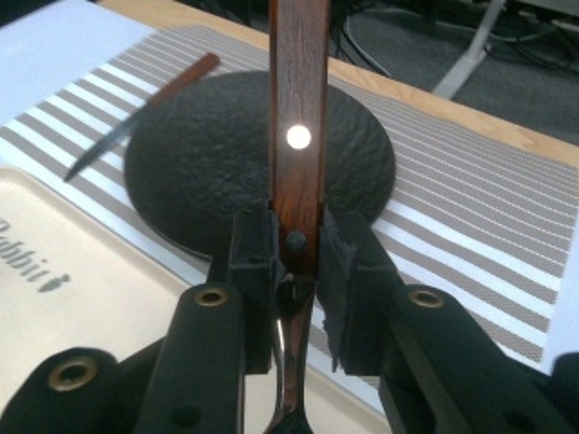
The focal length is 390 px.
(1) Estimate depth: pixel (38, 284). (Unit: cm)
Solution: 24.6 cm
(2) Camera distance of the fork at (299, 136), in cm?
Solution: 8.5 cm
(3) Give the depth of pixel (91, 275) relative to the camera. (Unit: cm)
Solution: 25.3 cm
